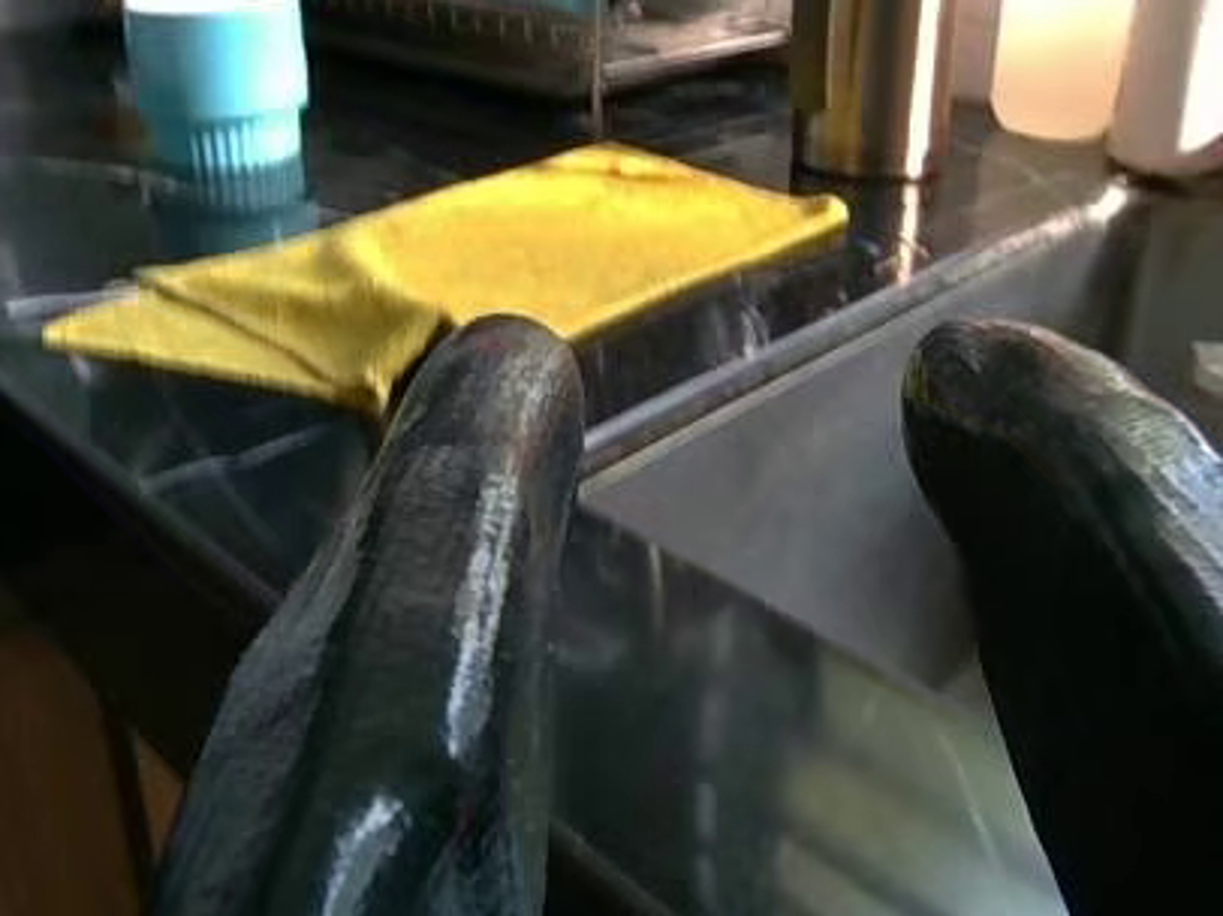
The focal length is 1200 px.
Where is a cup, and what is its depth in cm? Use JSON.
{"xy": [215, 46], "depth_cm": 52.7}
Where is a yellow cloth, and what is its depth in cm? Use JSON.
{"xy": [582, 239], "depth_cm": 46.0}
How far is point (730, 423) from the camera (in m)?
0.356
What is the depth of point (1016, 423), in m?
0.080
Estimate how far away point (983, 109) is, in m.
0.664
